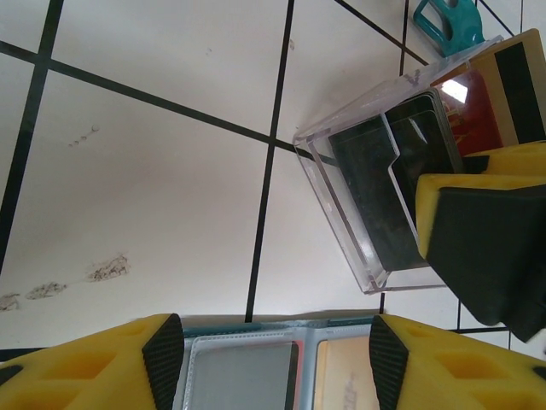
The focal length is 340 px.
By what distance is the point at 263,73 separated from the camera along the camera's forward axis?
171mm

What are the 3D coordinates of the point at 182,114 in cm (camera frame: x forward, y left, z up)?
(14.6, 3.9, 4.0)

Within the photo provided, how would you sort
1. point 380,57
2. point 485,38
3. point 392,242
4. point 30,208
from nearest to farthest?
point 30,208, point 392,242, point 380,57, point 485,38

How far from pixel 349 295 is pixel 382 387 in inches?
4.62

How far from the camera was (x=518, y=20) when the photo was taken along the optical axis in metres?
0.362

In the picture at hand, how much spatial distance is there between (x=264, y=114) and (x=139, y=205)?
0.251ft

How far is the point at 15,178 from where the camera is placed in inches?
4.43

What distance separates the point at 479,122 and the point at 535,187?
8.4 centimetres

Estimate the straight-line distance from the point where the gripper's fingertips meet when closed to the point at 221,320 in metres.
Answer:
0.067

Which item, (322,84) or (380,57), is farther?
(380,57)

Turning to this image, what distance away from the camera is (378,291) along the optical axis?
0.211 m

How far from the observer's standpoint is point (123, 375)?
0.061m

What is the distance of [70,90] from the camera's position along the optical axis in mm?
122

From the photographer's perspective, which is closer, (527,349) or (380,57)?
(380,57)

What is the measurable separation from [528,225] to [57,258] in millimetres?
158

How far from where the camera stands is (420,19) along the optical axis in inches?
9.51

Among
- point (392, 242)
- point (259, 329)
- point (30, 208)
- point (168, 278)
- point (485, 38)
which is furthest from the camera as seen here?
point (485, 38)

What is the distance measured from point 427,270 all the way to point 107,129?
6.97 inches

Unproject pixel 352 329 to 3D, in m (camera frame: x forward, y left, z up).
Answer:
(0.188, -0.045, -0.068)

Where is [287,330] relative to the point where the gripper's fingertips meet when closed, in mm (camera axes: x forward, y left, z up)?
(74, -7, -27)

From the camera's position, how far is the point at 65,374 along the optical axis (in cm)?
6.6

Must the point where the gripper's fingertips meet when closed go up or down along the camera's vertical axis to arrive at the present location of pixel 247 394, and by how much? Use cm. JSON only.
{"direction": "down", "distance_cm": 4.9}

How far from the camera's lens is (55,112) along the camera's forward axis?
0.120m

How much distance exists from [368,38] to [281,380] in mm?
210

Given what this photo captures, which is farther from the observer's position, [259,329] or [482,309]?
[259,329]

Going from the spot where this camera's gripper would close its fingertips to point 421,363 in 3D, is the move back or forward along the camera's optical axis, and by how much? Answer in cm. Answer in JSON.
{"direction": "back", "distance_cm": 2.9}

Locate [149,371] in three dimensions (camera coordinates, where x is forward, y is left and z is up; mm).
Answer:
(73, 26, -36)
